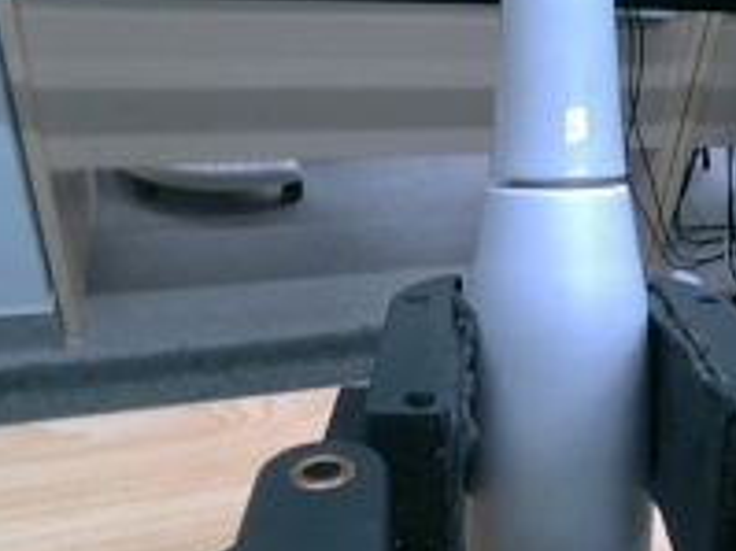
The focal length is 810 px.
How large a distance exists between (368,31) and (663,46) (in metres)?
0.561

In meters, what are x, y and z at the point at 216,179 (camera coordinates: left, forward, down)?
(0.324, 1.820, -0.209)

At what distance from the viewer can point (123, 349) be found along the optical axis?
143.5 centimetres

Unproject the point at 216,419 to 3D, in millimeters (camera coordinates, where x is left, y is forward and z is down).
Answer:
(81, 452, 79)

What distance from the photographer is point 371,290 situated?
63.51 inches

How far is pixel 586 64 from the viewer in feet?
0.275

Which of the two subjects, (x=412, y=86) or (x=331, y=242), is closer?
(x=412, y=86)

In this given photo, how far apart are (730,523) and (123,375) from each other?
1.385m

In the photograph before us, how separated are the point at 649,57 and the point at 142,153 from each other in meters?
0.910

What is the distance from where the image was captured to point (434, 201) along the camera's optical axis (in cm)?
195.3

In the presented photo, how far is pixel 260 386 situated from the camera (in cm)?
136.1

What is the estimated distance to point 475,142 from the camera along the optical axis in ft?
4.788

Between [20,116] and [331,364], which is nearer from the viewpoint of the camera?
[20,116]

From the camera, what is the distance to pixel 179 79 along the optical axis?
1.299m

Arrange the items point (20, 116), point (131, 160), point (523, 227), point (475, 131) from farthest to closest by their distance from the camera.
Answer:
1. point (475, 131)
2. point (131, 160)
3. point (20, 116)
4. point (523, 227)

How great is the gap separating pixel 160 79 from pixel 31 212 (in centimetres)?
29.5

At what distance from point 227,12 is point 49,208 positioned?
41.9cm

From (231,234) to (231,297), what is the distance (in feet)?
0.816

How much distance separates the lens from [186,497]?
1.324 feet

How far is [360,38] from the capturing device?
4.319 feet

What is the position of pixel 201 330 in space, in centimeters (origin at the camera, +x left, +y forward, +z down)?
(29.3, 148.7, 10.1)

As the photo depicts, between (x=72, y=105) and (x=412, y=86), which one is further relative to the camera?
(x=412, y=86)

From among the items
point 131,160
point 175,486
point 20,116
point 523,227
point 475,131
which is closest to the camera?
point 523,227
